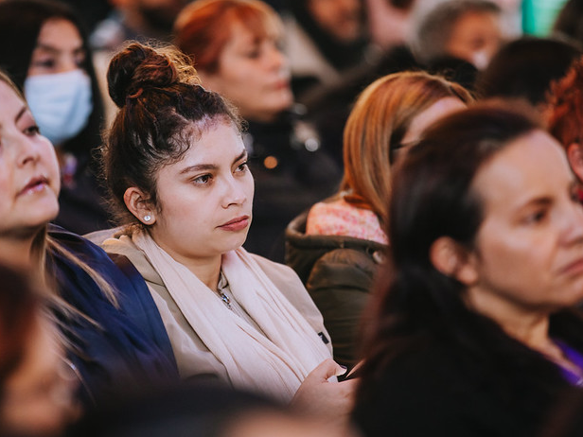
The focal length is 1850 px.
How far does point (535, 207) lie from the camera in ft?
11.1

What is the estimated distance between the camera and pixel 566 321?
3849 millimetres

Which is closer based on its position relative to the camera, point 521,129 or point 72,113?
point 521,129

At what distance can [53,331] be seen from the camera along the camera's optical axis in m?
4.04

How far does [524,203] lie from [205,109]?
175 centimetres

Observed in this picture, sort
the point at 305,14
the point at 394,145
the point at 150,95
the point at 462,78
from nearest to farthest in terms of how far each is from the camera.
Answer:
the point at 150,95 → the point at 394,145 → the point at 462,78 → the point at 305,14

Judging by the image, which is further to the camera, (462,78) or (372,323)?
(462,78)

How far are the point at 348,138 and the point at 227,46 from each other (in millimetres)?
2051

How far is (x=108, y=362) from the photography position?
4179 millimetres

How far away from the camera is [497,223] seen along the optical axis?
338 cm

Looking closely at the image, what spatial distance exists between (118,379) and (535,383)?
3.76 ft

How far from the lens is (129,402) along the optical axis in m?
1.96

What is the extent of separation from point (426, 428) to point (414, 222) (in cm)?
49

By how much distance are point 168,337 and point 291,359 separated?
37 cm

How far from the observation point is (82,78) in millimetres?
7038

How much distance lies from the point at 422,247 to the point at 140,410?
5.32 feet

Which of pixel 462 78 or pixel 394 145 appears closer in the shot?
pixel 394 145

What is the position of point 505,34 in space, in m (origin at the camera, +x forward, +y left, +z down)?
(10.13, -1.17, -1.01)

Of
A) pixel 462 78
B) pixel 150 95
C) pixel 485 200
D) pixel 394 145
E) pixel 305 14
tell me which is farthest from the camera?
pixel 305 14

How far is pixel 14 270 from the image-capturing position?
8.22 ft

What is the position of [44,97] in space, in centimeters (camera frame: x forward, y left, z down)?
(687, 92, -45)

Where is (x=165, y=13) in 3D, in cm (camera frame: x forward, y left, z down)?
(1106, 76, -123)

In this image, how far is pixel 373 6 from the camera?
1289cm
